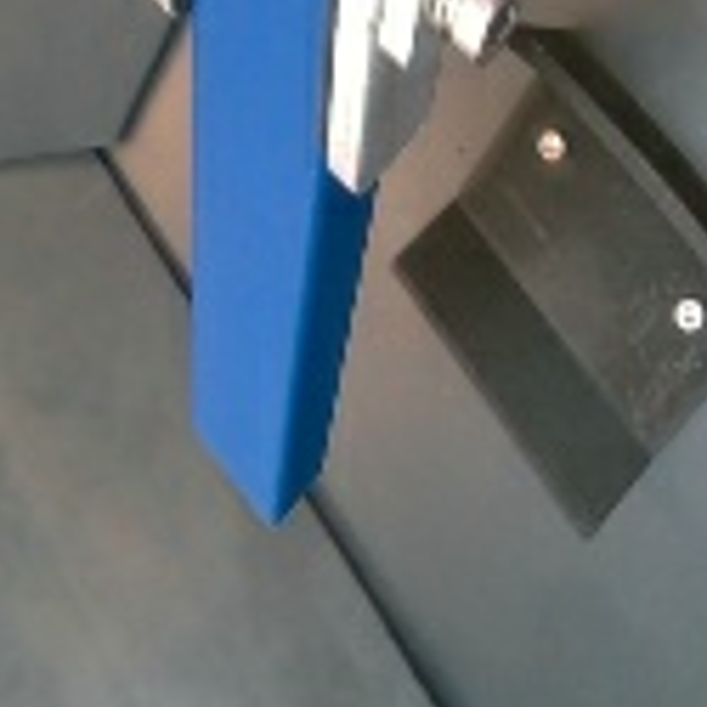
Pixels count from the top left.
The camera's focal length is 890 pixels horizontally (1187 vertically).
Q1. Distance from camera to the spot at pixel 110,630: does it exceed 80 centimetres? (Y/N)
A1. N

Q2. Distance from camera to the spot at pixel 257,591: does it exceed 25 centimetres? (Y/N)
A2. Y

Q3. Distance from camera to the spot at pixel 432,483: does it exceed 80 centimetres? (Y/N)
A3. N

